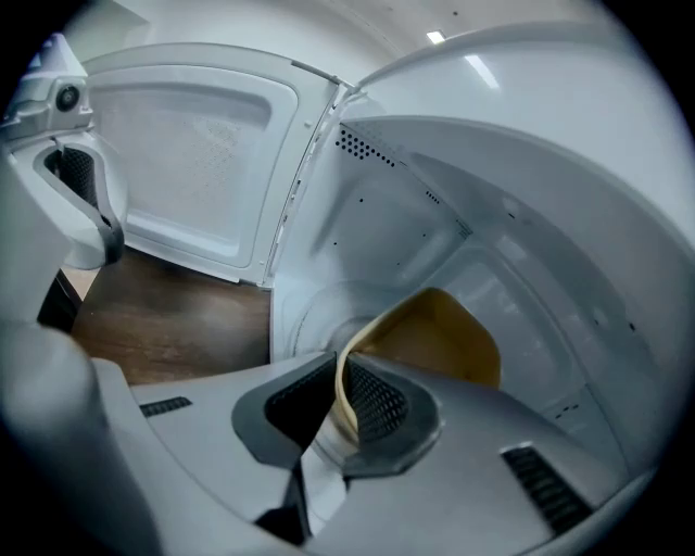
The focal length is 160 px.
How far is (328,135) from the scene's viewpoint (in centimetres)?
10.8

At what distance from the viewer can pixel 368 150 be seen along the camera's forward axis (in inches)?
4.73

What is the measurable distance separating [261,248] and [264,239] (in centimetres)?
1.3

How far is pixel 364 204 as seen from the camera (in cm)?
18.5

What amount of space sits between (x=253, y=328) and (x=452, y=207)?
0.980 feet

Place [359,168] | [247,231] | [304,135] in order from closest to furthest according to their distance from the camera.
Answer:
1. [304,135]
2. [359,168]
3. [247,231]

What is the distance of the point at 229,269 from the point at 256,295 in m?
0.051

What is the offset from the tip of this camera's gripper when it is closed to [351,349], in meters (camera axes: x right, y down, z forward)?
(0.010, -0.001, 0.002)

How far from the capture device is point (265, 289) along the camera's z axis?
0.723 ft

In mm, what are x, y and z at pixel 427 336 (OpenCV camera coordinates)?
(86, 66, 160)

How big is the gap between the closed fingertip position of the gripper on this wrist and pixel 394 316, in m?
0.066

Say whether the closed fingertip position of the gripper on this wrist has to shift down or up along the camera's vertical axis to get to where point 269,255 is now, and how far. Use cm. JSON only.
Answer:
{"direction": "up", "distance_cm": 7.5}

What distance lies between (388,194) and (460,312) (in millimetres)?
155

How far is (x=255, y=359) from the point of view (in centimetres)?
15.8

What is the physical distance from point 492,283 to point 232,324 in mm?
373

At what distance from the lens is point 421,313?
17.5cm

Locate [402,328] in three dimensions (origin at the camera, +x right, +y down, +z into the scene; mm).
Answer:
(57, 56, 159)

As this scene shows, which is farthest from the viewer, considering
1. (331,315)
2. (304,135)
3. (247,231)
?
(331,315)

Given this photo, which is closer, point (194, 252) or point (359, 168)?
point (359, 168)

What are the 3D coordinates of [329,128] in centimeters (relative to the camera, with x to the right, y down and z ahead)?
(-1.4, -11.6, 10.5)

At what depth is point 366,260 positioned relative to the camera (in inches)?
9.84

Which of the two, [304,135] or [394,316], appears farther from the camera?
[394,316]

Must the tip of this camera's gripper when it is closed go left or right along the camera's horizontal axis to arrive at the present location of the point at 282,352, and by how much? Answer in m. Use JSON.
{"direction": "left", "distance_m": 0.053}

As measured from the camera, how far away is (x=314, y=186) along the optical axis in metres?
0.134

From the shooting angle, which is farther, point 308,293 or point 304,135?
point 308,293

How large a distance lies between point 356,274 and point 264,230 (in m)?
0.147

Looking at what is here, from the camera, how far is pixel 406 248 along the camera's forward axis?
25.4cm
